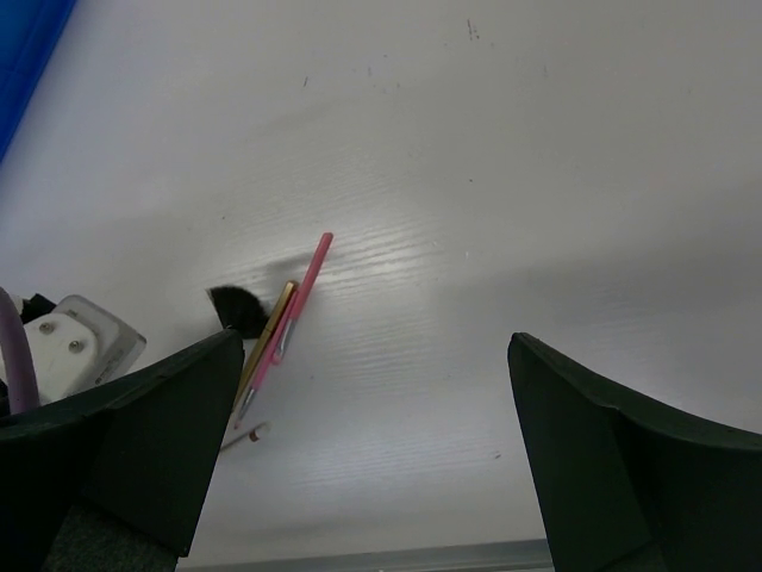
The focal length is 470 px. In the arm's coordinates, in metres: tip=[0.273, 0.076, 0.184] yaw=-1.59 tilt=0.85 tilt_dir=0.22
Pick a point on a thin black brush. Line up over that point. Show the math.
Thin black brush: at (242, 312)
Spot straight below the gripper: (451, 298)
Gap right in the image ≈ -0.153 m
Gap up in the image ≈ -0.015 m
Image right, in the arm's axes = (cos(yaw), sin(yaw)) = (cos(-1.59), sin(-1.59)) = (-0.019, -1.000)
Image up, in the arm's axes = (-sin(yaw), cos(yaw)) = (1.000, -0.019)
Move = gap right * image right + gap up * image up = -0.153 * (-0.019, -1.000) + (-0.015) * (1.000, -0.019) = (-0.012, 0.153) m
Target = tip + move = (0.273, 0.076) + (-0.012, 0.153) = (0.261, 0.229) m
Length of the move = sqrt((-0.012)^2 + 0.153^2) = 0.153 m
Lined up to begin with (within 0.02 m)? 0.153 >= 0.02, so no
